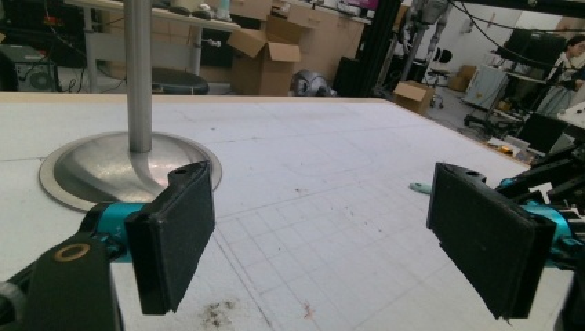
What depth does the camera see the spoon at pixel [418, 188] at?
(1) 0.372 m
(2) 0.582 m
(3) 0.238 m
1
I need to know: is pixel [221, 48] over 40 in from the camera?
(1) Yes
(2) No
1
